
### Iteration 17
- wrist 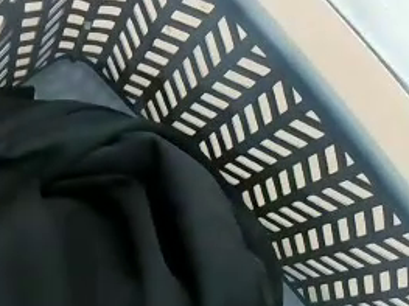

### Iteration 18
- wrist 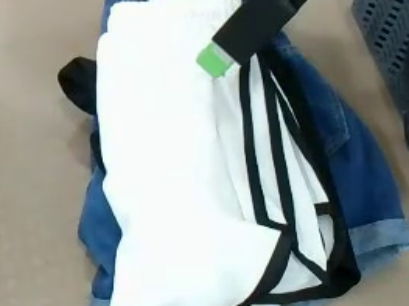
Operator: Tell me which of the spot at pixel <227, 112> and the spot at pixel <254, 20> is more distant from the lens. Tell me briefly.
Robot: That would be the spot at pixel <227, 112>.
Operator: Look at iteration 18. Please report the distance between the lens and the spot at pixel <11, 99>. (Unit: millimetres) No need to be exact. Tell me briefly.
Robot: Roughly 545 mm.
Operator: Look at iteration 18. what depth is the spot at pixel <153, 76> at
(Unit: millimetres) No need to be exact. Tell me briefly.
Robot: Close to 440 mm.
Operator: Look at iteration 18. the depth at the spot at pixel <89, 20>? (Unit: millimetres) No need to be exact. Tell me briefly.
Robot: It's roughly 593 mm from the lens.
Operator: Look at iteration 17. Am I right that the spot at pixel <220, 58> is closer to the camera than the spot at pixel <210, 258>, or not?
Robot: no
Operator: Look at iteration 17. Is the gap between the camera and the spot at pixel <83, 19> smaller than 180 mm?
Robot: no
